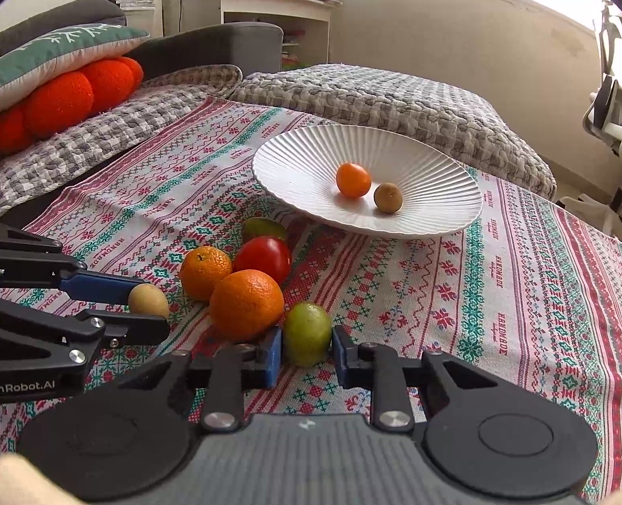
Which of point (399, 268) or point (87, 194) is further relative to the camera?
point (87, 194)

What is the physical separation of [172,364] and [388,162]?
296mm

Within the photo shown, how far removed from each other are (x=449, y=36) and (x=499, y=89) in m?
0.436

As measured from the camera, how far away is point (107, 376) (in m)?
0.130

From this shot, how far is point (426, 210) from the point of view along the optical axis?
0.805 feet

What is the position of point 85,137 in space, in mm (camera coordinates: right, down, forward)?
(-338, -179, 327)

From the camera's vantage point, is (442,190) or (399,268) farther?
(442,190)

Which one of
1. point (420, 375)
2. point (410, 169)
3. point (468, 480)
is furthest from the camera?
point (410, 169)

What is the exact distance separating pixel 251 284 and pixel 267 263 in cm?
3.1

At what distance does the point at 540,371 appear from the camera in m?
0.142

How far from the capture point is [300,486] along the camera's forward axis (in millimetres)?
36

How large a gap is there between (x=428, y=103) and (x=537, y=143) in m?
1.643

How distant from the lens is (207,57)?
0.522m

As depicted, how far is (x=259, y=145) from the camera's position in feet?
1.227

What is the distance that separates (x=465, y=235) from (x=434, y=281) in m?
0.081

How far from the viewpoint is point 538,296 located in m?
0.197

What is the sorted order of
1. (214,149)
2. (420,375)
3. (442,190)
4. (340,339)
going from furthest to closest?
(214,149)
(442,190)
(340,339)
(420,375)

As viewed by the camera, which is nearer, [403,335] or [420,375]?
[420,375]

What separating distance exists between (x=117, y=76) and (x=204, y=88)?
0.183 meters

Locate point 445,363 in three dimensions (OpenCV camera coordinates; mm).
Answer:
(42, 34, 81)

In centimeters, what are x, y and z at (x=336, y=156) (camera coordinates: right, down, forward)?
(2.8, -10.5, 31.0)

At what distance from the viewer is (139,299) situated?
0.472ft

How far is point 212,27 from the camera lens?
1.594ft
